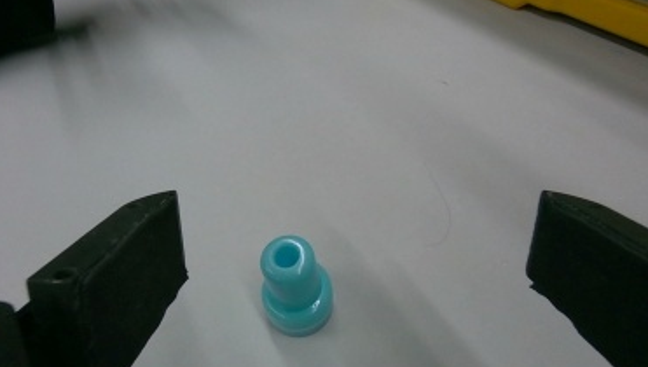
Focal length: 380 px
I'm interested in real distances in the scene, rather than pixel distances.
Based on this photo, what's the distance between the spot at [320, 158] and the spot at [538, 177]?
10.4 cm.
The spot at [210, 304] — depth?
15.0 cm.
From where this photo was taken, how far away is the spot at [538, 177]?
17.7 cm.
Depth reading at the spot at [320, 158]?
19.7 cm.
